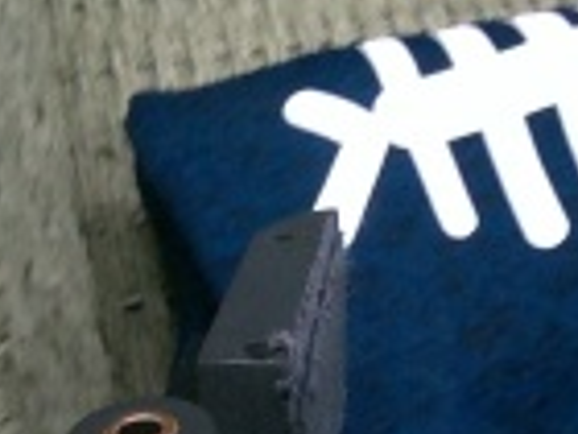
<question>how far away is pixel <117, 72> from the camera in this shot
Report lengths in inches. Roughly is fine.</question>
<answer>11 inches</answer>
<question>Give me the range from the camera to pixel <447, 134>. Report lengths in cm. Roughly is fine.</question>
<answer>20 centimeters</answer>
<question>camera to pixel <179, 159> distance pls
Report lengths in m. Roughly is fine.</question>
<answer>0.20 meters</answer>
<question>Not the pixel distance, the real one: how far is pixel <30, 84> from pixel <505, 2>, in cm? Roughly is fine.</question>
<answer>17 centimeters</answer>
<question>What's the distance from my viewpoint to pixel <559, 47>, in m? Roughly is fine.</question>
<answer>0.21 meters</answer>
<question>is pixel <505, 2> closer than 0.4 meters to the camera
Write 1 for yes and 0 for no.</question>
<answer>1</answer>
